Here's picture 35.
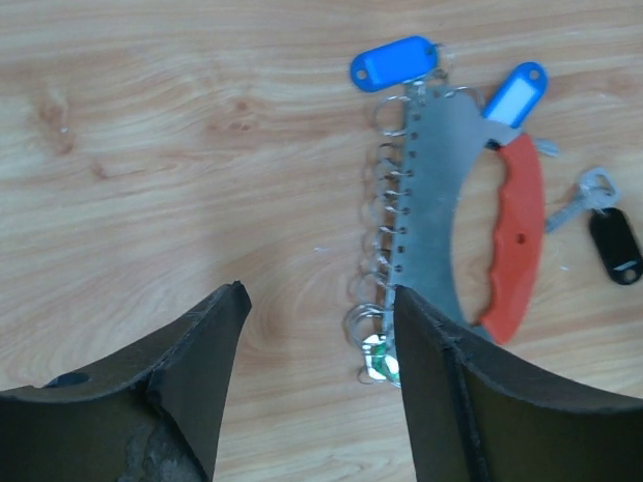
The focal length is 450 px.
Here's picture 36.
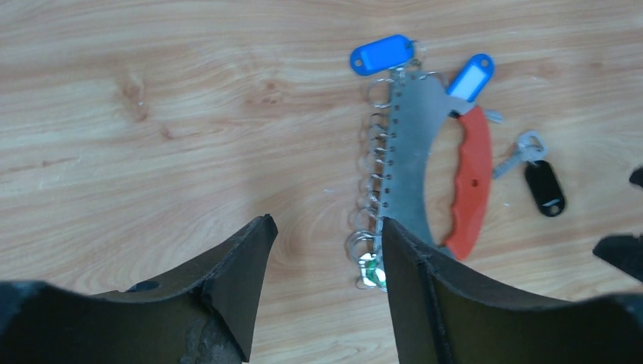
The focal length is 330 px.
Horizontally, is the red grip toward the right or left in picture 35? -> Right.
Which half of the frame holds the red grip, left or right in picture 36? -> Right.
